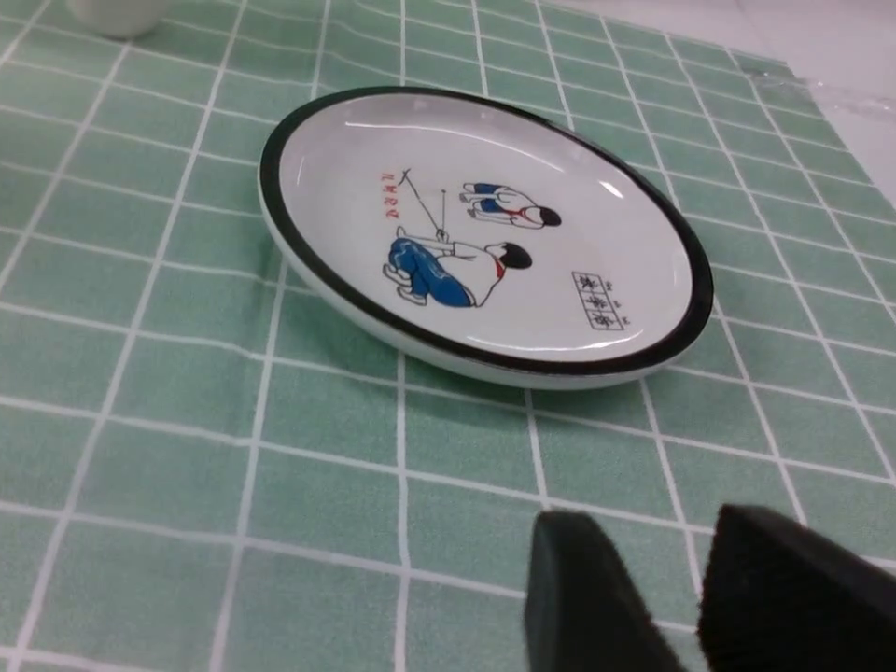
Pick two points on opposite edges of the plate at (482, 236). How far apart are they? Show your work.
Real size ≈ 18.8 cm
Edge pixels: (261, 158), (707, 321)
Size in pixels = √((707 − 261)² + (321 − 158)²) = 475 px
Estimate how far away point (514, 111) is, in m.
0.422
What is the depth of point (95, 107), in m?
0.383
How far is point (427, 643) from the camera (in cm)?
23.3
